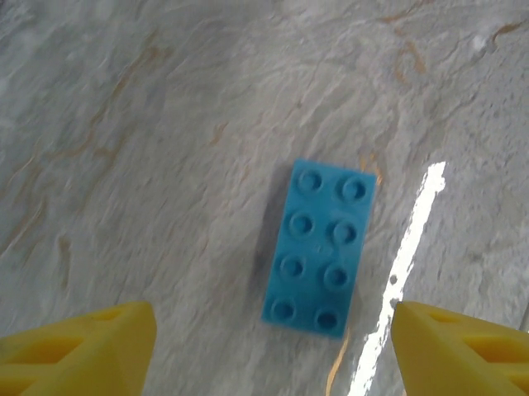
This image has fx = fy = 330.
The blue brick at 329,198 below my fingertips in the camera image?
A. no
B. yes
A. no
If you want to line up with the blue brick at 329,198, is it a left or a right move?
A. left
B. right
B. right
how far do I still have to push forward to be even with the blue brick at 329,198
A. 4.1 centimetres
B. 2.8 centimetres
A. 4.1 centimetres
